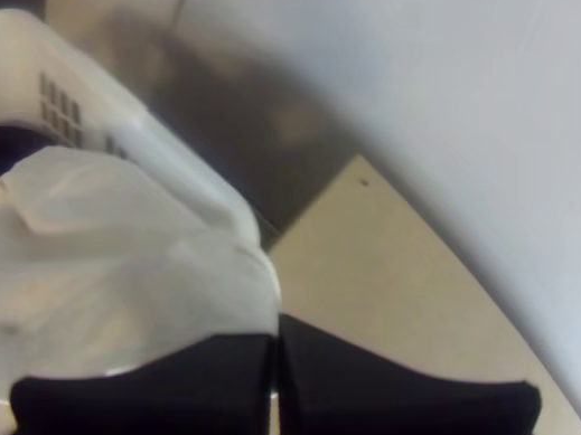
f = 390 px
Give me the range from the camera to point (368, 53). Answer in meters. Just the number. 0.436
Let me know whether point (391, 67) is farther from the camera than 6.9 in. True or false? True
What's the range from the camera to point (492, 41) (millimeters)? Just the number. 338
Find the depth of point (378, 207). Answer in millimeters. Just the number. 392
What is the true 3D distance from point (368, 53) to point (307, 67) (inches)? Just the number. 3.9
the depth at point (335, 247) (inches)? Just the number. 13.6
